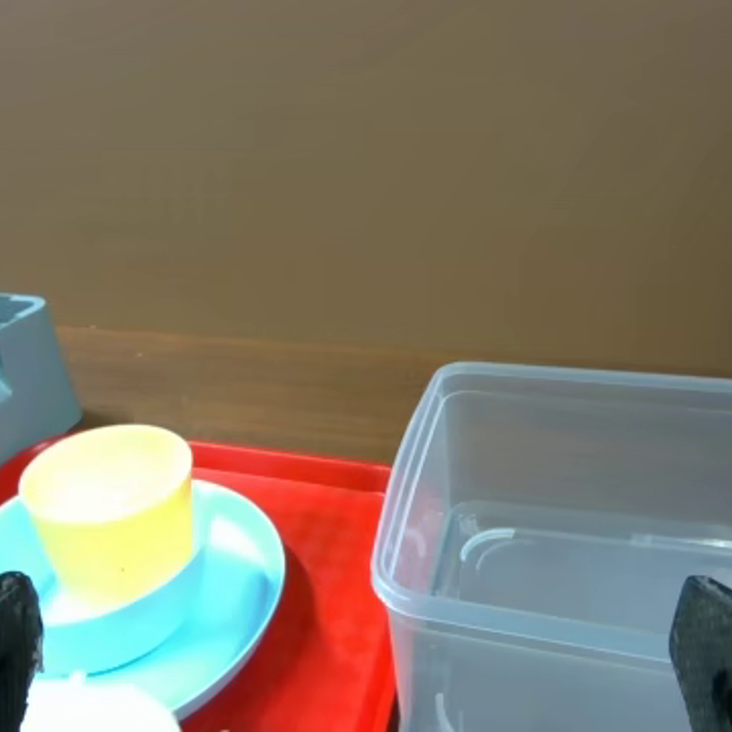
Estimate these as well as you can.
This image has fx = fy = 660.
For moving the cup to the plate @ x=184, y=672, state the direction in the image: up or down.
down
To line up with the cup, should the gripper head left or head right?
left
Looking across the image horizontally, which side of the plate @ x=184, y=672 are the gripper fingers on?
right
